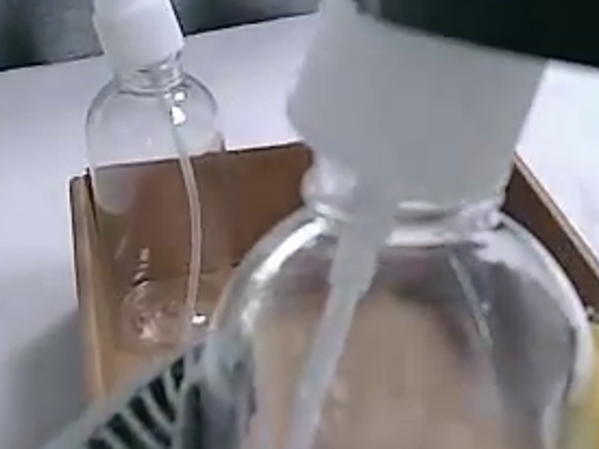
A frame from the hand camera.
Prompt: Give me the range from the camera to the surface at (245, 199). (Unit: cm)
Response: 39.8 centimeters

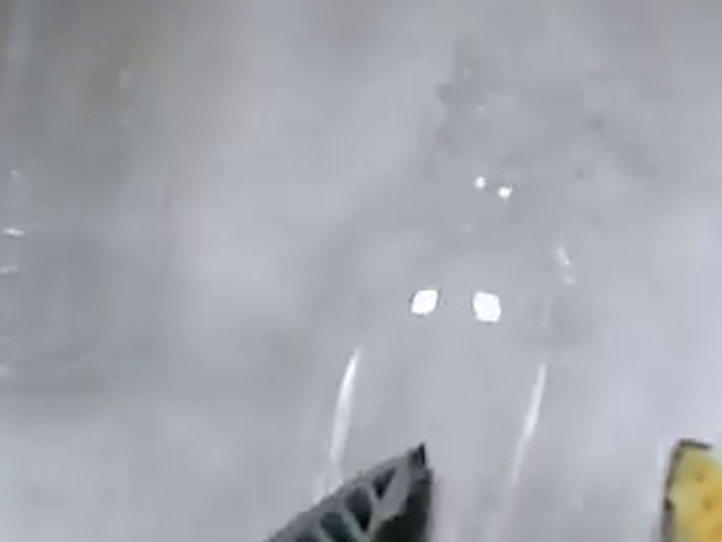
Prompt: Give me the range from the camera to the surface at (407, 33). (Unit: cm)
Response: 15.3 centimeters

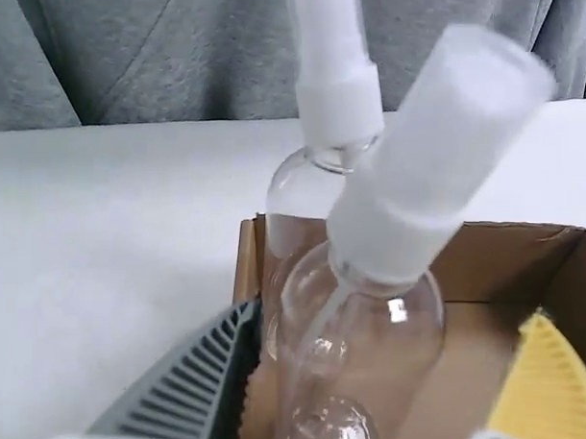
Prompt: Give me the range from the camera to the surface at (0, 141). (Unit: cm)
Response: 33.3 centimeters

